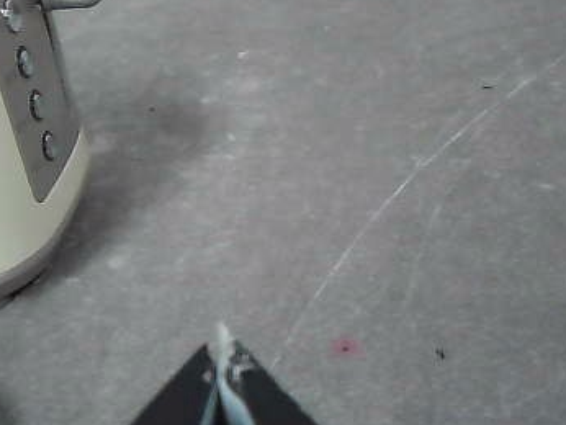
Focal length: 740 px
How far from the camera would you say pixel (120,40) is? Tell me briefly.
The depth of pixel (120,40) is 62.4 centimeters.
How far from the camera would you say pixel (406,321) is? Tell me briefly.
The depth of pixel (406,321) is 31.0 centimeters.
How far from the camera would you say pixel (169,58) is? Tell me briefly.
The depth of pixel (169,58) is 58.2 centimeters.
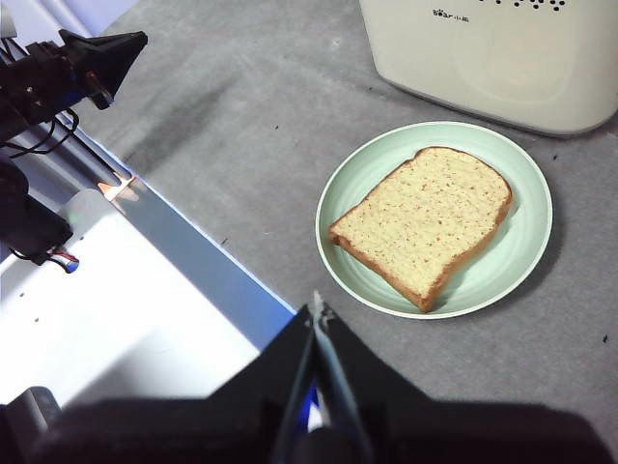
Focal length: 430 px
How far from the camera would you say pixel (175,137) is? Tell me briefly.
The depth of pixel (175,137) is 56.5 centimeters.
How far from the camera would you say pixel (376,431) is? Tell me briefly.
The depth of pixel (376,431) is 6.5 centimeters.
How far from the camera would you say pixel (142,444) is? Tell me briefly.
The depth of pixel (142,444) is 5.2 centimeters.
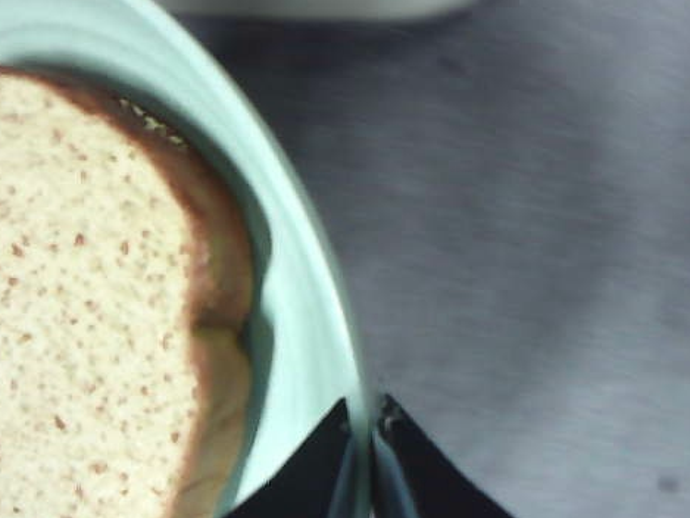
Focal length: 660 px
How far from the camera would you say pixel (670,262) is? Tell me briefly.
The depth of pixel (670,262) is 21.7 centimeters.
How far from the camera would you say pixel (264,362) is? Tell me briefly.
The depth of pixel (264,362) is 16.4 centimeters.
How far from the camera would you say pixel (8,265) is? Tell me briefly.
The depth of pixel (8,265) is 16.4 centimeters.
